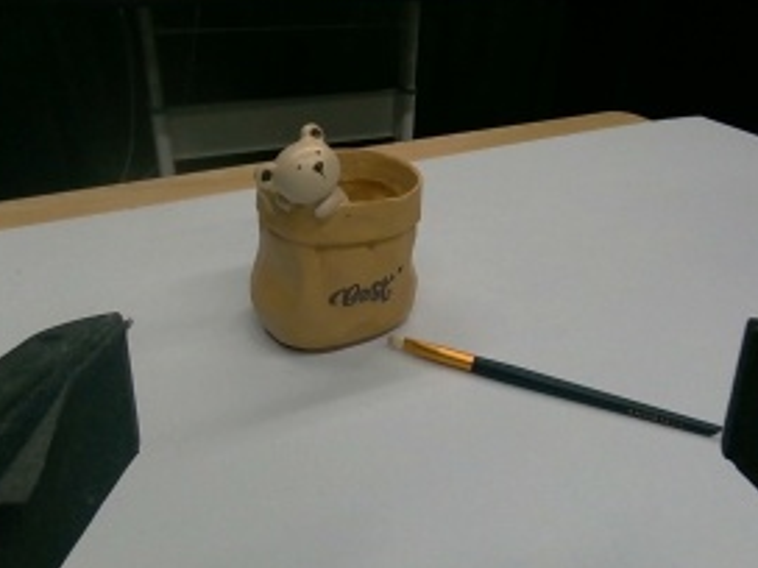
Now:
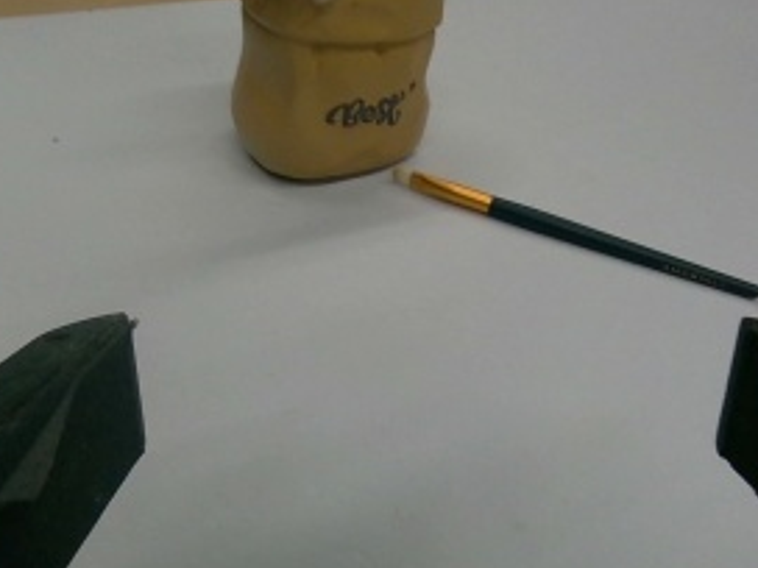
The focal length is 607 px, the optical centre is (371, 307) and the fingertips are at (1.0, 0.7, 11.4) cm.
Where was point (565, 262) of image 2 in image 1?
[542, 410]
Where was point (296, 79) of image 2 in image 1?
[303, 272]
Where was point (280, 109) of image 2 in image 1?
[290, 296]
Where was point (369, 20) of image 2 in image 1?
[360, 226]
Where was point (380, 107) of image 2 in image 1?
[373, 288]
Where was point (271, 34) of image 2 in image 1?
[282, 239]
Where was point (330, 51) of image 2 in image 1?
[330, 250]
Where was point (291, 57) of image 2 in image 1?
[298, 256]
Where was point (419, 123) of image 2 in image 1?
[409, 296]
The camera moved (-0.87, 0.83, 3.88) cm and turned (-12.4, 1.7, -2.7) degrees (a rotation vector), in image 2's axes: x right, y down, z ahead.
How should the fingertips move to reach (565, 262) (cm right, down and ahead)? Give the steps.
Same point in image 1: (542, 410)
Lens distortion: small
Corrected for the turn = (542, 410) rotated by (12.4, -1.7, 2.7) degrees = (519, 285)
Parallax in x = 519 - 565 = -46 px
Pixels from centre = 519 - 371 = 148 px
Depth = (focal length * move right - pixels from centre * move ahead) / parallax = (607 * (-0.87) - 148 * 3.88) / (-46) = (-528.09 - 574.24) / (-46) = -1102.33 / (-46) = 24.0 cm
Right of the camera = (x - centre x) * depth / focal length = (565 - 371) * 24.0 / 607 = 7.7 cm
Down from the camera = (y - centre y) * depth / focal length = (262 - 307) * 24.0 / 607 = -1.8 cm
Offset = (right, down, depth) - fingertips = (7.7, -1.8, 24.0) - (1.0, 0.7, 11.4) = (6.7, -2.5, 12.6) cm
Between the fingers? no
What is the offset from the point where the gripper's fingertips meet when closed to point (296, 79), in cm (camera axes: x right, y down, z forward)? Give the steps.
Same point in image 1: (303, 272)
Lens distortion: small
Corrected for the turn = (303, 272) rotated by (12.4, -1.7, 2.7) degrees = (287, 132)
Parallax in y = 132 - 79 = 53 px
Pixels from centre = 132 - 307 = -175 px
Depth = (focal length * move down - pixels from centre * move ahead) / parallax = (607 * 0.83 - (-175) * 3.88) / 53 = (503.81 - (-679)) / 53 = 1182.81 / 53 = 22.3 cm
Right of the camera = (x - centre x) * depth / focal length = (296 - 371) * 22.3 / 607 = -2.8 cm
Down from the camera = (y - centre y) * depth / focal length = (79 - 307) * 22.3 / 607 = -8.4 cm
Offset = (right, down, depth) - fingertips = (-2.8, -8.4, 22.3) - (1.0, 0.7, 11.4) = (-3.8, -9.1, 10.9) cm
Between the fingers? no
